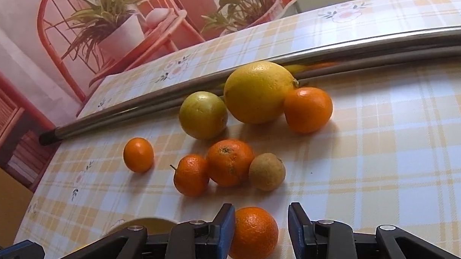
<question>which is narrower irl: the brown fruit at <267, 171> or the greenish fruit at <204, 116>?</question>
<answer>brown fruit</answer>
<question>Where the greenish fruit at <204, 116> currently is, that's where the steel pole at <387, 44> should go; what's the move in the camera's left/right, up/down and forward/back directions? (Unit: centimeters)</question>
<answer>left: 15.9 / down: 6.0 / forward: 3.6</answer>
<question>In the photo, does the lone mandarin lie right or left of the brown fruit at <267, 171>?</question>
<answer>left</answer>
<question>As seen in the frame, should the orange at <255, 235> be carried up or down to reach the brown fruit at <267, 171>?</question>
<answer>up</answer>
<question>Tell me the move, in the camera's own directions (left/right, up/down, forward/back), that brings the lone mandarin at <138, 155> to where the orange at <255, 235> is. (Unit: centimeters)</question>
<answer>right: 12.5 / down: 4.2 / back: 11.5</answer>
